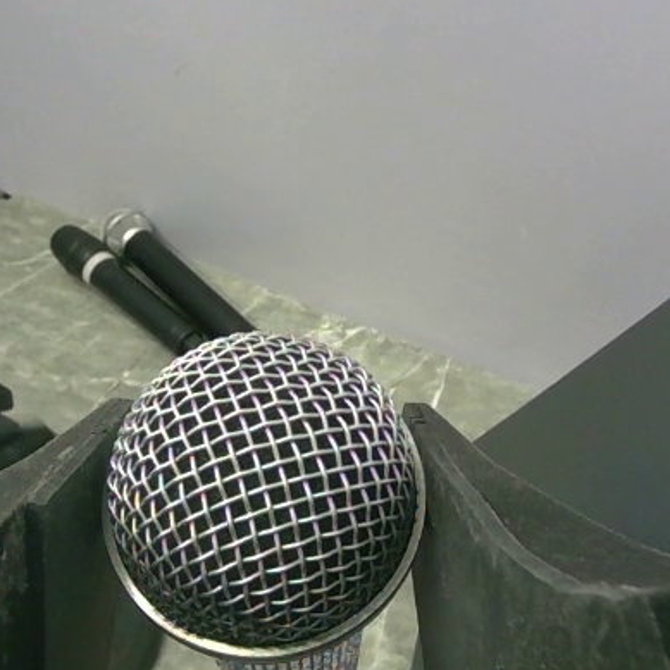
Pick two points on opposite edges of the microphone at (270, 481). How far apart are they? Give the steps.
Actual span ≈ 4.8 cm
Opposite edges: (203, 651), (325, 347)
Span in pixels = √((325 - 203)² + (651 - 347)²) = 328 px
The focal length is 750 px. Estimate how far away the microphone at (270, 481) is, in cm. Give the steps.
Distance = focal length · actual span / span in pixels = 750 · 4.8 / 328 = 11.0 cm
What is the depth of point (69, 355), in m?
0.700
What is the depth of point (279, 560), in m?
0.101
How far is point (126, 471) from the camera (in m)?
0.112
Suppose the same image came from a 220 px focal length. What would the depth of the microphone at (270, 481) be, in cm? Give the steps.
Distance = focal length · actual span / span in pixels = 220 · 4.8 / 328 = 3.2 cm
